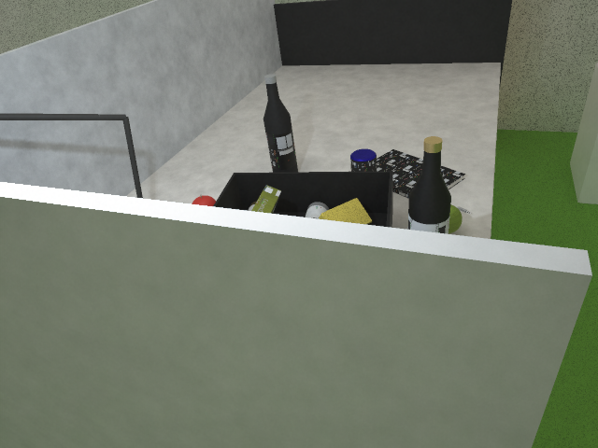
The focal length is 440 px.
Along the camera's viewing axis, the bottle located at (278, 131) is 48 inches out.
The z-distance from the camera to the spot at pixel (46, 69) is 42 inches.
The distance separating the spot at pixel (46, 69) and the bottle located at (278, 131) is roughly 23 inches.
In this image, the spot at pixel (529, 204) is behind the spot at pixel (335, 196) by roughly 49 inches.
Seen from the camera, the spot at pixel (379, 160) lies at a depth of 52 inches.
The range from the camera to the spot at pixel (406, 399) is 13 inches.
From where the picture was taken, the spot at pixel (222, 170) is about 56 inches away.
